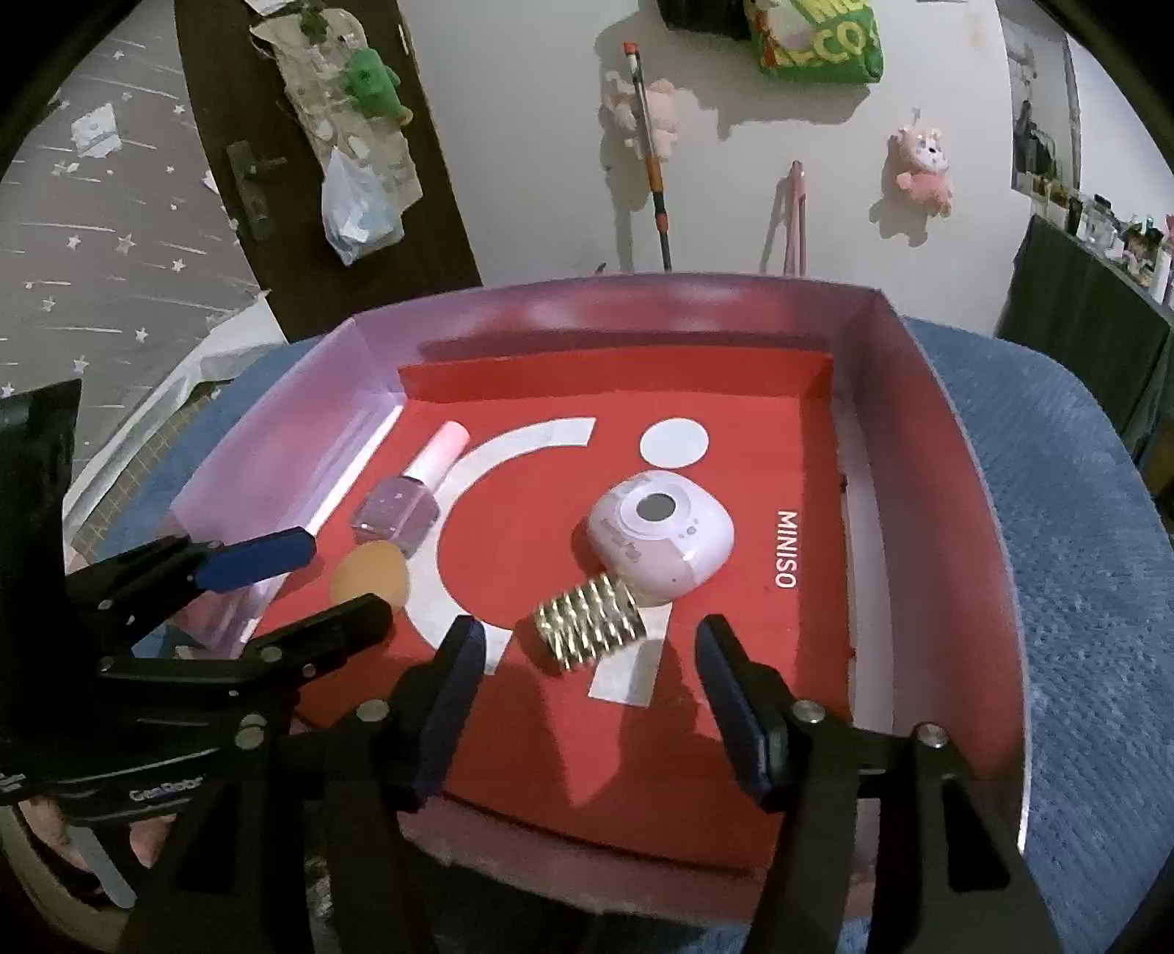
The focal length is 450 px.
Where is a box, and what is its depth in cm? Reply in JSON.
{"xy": [946, 456], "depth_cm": 10.2}
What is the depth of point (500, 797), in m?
0.120
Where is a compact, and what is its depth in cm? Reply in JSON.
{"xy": [660, 535], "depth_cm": 14.7}
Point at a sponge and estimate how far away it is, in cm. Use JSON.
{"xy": [370, 577], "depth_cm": 16.9}
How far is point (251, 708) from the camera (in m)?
0.080
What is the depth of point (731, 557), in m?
0.163
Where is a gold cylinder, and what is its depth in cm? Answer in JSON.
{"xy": [591, 620], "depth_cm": 13.9}
